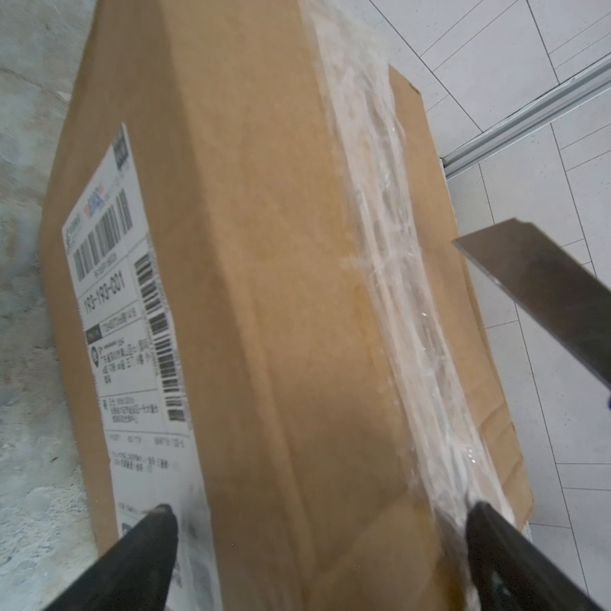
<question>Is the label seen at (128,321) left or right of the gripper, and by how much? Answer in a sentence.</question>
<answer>To be in line with the label seen at (128,321), the fingertips should slide 5.5 centimetres to the left.</answer>
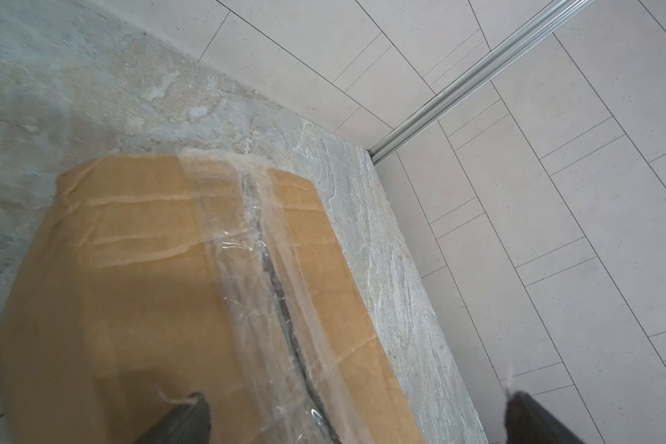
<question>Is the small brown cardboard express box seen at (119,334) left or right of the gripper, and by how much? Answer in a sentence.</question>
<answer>To be in line with the small brown cardboard express box seen at (119,334), the fingertips should slide 7.8 centimetres to the left.</answer>
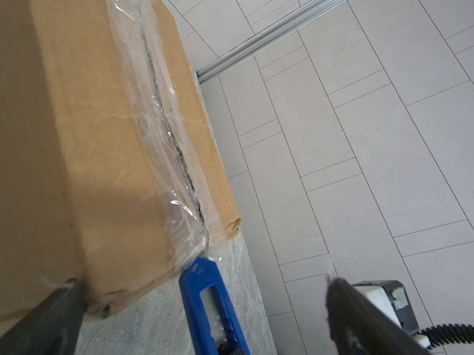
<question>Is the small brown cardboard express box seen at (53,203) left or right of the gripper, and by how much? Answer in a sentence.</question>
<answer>To be in line with the small brown cardboard express box seen at (53,203), the fingertips should slide 5.9 centimetres to the left.</answer>
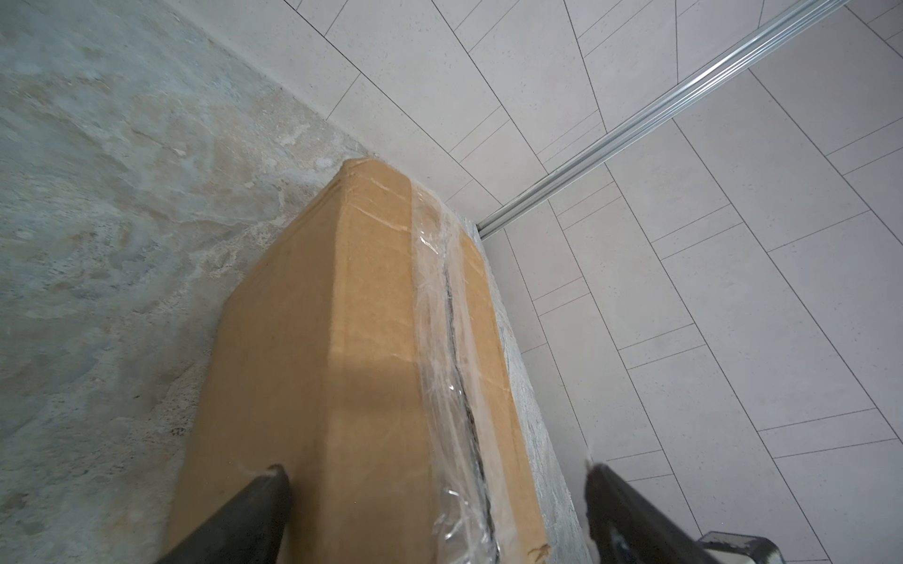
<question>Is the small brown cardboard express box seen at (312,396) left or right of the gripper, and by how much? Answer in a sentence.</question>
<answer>To be in line with the small brown cardboard express box seen at (312,396), the fingertips should slide 4.1 centimetres to the left.</answer>
